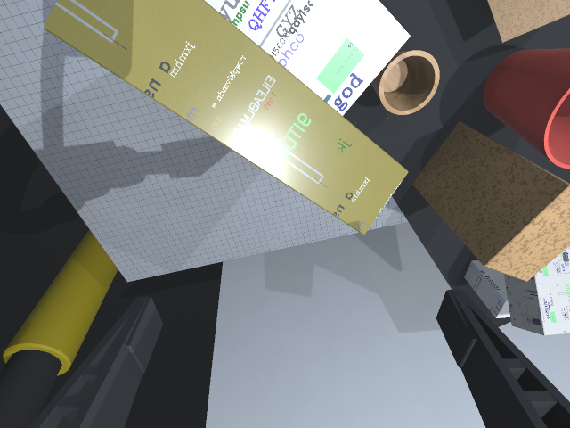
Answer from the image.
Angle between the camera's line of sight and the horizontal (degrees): 55
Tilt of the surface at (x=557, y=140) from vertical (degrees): 8
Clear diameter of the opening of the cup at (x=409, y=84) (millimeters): 44
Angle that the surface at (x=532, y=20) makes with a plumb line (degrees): 50
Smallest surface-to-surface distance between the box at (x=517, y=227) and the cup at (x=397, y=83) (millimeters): 73
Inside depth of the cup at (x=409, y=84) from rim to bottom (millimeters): 41
